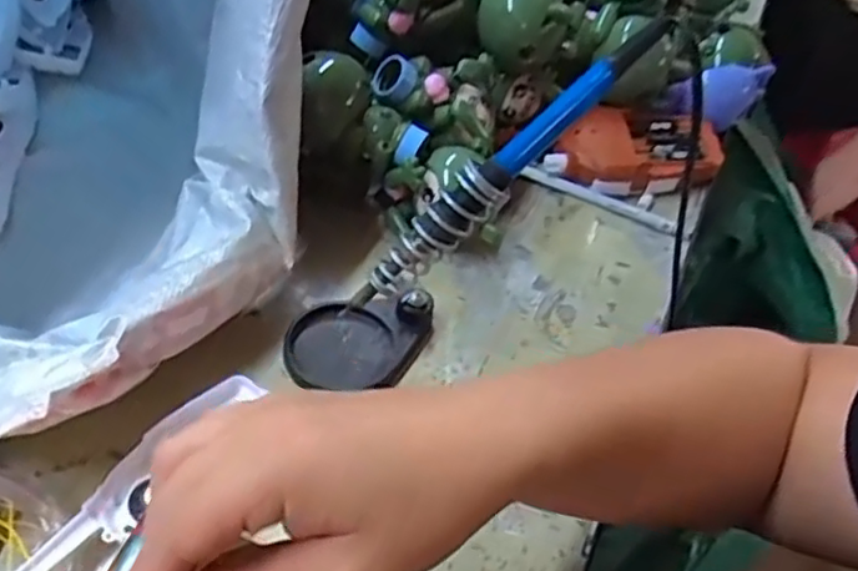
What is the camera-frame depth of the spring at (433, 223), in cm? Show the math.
Edge pixels: (371, 297), (501, 167)
Actual size across the line of sight ≈ 9.7 cm
Size in the image = √((501 - 371)² + (297 - 167)²) = 184 px
Focal length ≈ 760 px
Distance from the camera = focal length · actual size / size in the image = 760 · 9.7 / 184 = 40.1 cm
